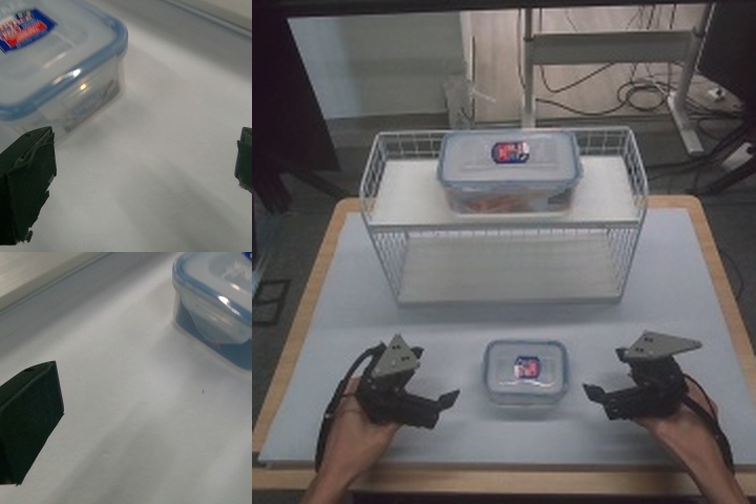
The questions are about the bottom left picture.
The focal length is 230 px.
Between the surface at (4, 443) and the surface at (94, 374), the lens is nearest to the surface at (4, 443).
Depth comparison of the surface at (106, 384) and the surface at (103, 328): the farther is the surface at (103, 328).
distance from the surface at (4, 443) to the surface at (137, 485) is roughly 8 cm
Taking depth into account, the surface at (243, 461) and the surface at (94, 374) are 11 cm apart.
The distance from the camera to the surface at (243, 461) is 13 cm.
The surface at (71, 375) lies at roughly 17 cm from the camera.
